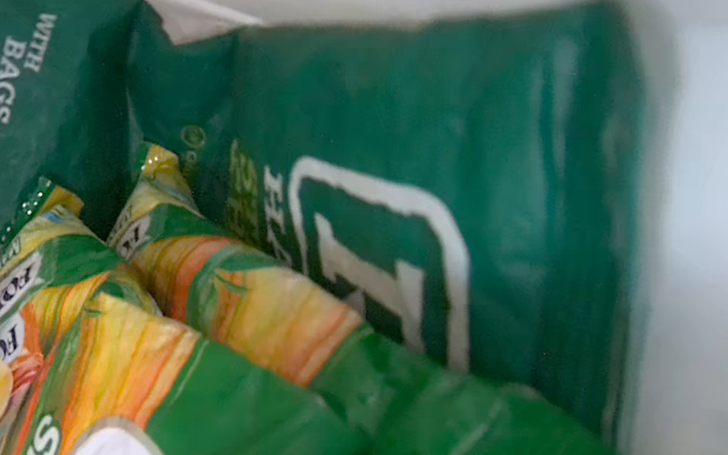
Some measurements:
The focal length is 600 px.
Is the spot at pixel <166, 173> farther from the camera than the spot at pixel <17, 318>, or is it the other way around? Farther: the spot at pixel <166, 173>
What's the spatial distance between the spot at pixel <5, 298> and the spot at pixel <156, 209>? roughly 4.6 cm
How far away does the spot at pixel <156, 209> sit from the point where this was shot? The spot at pixel <156, 209> sits about 15.5 cm away.
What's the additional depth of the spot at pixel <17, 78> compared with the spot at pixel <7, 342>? The gap is 4.0 cm.
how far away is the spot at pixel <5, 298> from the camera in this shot 12.8 cm from the camera.
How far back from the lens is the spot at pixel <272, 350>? Looks like 11.8 cm.
